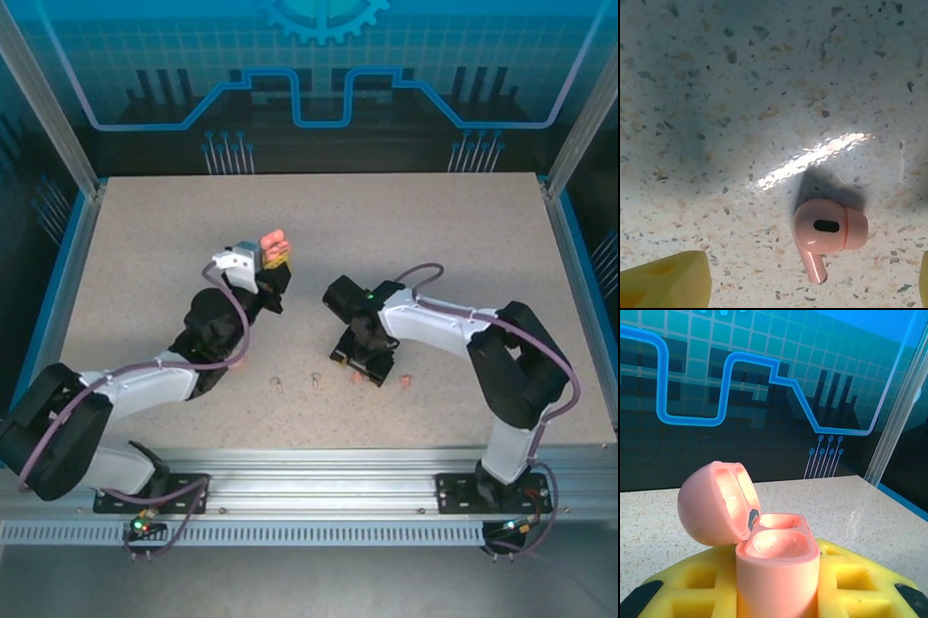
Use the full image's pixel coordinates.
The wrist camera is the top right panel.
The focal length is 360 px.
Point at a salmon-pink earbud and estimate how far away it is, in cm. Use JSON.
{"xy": [829, 231], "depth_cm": 9.6}
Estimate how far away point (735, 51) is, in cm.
8.6
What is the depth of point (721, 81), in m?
0.090
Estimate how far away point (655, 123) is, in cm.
9.8
